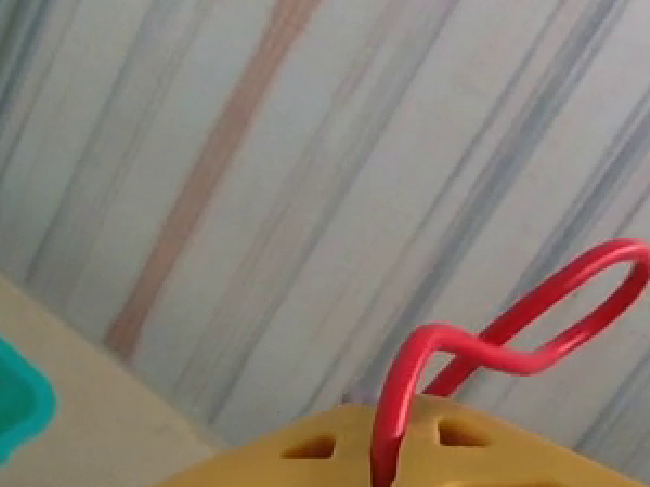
What's the depth to the spot at pixel 252,68? A rough figure will do. Write numbers in words.
Seventy-five centimetres
The spot at pixel 191,146: less than 50 centimetres from camera? Answer yes or no.
No
At what distance from the camera does the spot at pixel 527,407 appear? A rough figure will do. Write numbers in words.
Seventy-four centimetres
How far does the camera sit from the spot at pixel 50,323? A rough figure will do. Write numbers in words.
Seventy-nine centimetres
How far does the camera sit from the spot at pixel 228,70? A rough figure will do. Write numbers in words.
Seventy-five centimetres
Give me the depth of the spot at pixel 360,44. A rough figure will do. Write numbers in words.
Seventy-one centimetres
